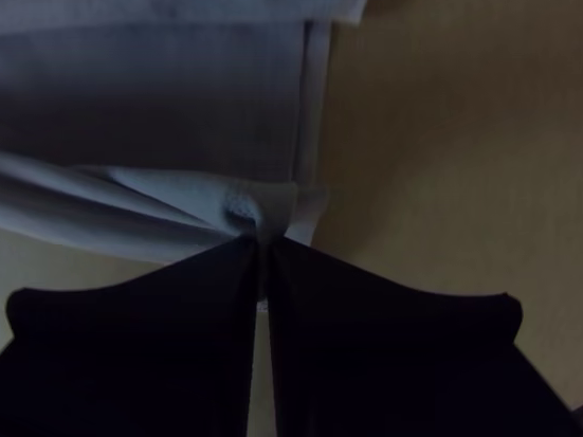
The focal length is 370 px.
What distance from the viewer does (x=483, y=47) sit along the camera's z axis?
156 millimetres

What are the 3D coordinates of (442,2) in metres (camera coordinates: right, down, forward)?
(0.080, -0.105, 0.150)

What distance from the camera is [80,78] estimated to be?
0.165m

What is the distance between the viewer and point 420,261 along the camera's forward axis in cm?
19.2

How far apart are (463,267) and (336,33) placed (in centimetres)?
14.6

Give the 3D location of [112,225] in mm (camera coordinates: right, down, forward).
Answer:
(-72, 5, 136)

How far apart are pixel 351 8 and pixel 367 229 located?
108 mm

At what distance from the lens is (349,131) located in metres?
0.172

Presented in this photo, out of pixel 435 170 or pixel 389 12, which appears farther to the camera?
pixel 435 170

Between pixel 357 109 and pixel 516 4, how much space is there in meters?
0.114

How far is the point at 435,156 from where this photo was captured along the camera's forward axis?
0.572 feet

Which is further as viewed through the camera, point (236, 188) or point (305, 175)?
point (305, 175)

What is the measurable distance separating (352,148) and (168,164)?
0.094 m

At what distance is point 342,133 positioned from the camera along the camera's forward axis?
0.566 ft

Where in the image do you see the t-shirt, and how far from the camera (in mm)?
(76, 193), 129 mm

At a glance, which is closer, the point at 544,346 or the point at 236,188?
the point at 236,188

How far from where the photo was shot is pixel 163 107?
16.9cm

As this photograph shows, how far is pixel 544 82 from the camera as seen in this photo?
15.9 centimetres
